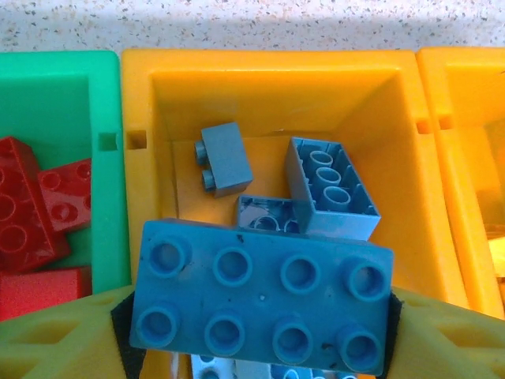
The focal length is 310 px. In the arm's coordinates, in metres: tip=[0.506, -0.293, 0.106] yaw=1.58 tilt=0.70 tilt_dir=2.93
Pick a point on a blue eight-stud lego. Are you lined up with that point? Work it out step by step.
Blue eight-stud lego: pixel (260, 296)
Where the gripper would land if it went straight down: (256, 301)
Offset right in the picture ~ -0.003 m
Offset up in the picture ~ 0.004 m
Picture right, in the arm's axes = (cos(yaw), sin(yaw)) = (cos(1.58), sin(1.58)) = (-0.009, 1.000)
Picture up, in the arm's axes = (-sin(yaw), cos(yaw)) = (-1.000, -0.009)
Move = offset right * picture right + offset up * picture up = -0.003 * (-0.009, 1.000) + 0.004 * (-1.000, -0.009) = (-0.004, -0.003) m
New position = tip + move = (0.506, -0.293) + (-0.004, -0.003) = (0.502, -0.296) m
Distance to move = sqrt((-0.004)**2 + (-0.003)**2) = 0.005 m
Lined up (within 0.02 m)? 0.005 < 0.02, so yes
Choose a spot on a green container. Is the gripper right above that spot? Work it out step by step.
Green container: pixel (79, 72)
Where the gripper would land if it went straight down: (256, 301)
Offset right in the picture ~ -0.062 m
Offset up in the picture ~ 0.077 m
Picture right, in the arm's axes = (cos(yaw), sin(yaw)) = (cos(1.58), sin(1.58)) = (-0.009, 1.000)
Picture up, in the arm's axes = (-sin(yaw), cos(yaw)) = (-1.000, -0.009)
Move = offset right * picture right + offset up * picture up = -0.062 * (-0.009, 1.000) + 0.077 * (-1.000, -0.009) = (-0.076, -0.063) m
New position = tip + move = (0.506, -0.293) + (-0.076, -0.063) = (0.430, -0.356) m
Distance to move = sqrt((-0.076)**2 + (-0.063)**2) = 0.099 m
Lined up (within 0.02 m)? 0.099 >= 0.02, so no
